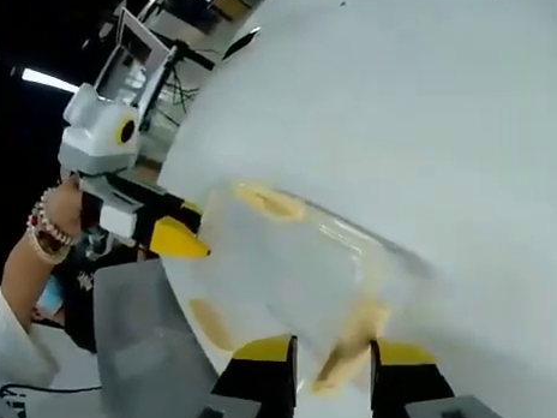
depth of the spot at column 447, row 119	16.3 centimetres
depth of the spot at column 474, row 54	15.2 centimetres
depth of the spot at column 238, row 218	32.6 centimetres
depth of the spot at column 257, row 173	32.2 centimetres
depth of the spot at column 130, row 324	36.2 centimetres
depth of the spot at column 313, row 138	26.6 centimetres
